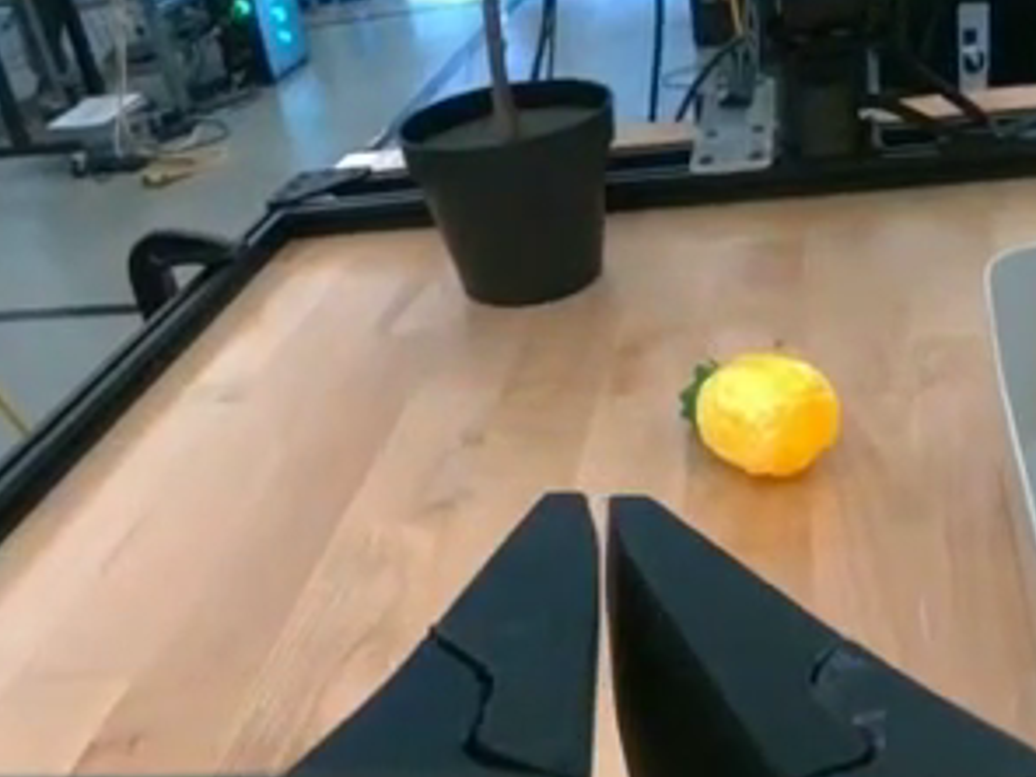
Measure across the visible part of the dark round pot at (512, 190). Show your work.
Real size ≈ 9.4 cm
Edges: (429, 205), (602, 184)
Size in the image = √((602 − 429)² + (205 − 184)²) = 174 px
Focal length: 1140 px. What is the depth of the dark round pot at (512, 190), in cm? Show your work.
Distance from the camera = focal length × real size ÷ size in the image = 1140 × 9.4 ÷ 174 = 61.6 cm
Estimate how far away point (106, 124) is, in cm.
420.5
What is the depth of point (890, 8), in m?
0.648
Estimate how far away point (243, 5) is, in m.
4.873
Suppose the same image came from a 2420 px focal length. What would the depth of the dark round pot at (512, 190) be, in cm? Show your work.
Distance from the camera = focal length × real size ÷ size in the image = 2420 × 9.4 ÷ 174 = 130.7 cm
